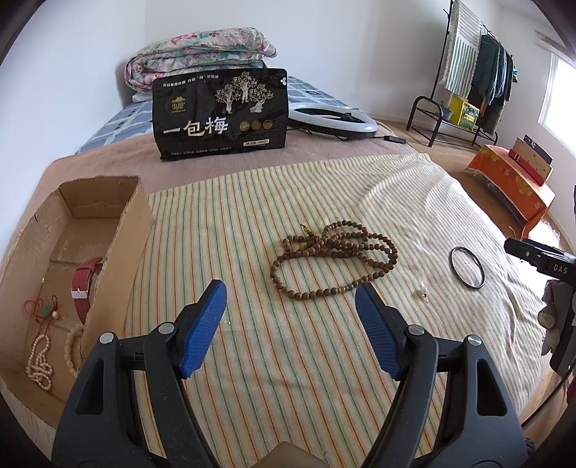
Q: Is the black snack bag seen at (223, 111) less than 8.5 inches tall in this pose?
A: yes
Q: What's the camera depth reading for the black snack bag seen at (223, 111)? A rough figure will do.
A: ~13 inches
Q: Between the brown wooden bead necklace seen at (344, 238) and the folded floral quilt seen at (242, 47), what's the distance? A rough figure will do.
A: ~40 inches
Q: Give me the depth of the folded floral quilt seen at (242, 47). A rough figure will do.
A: ~30 inches
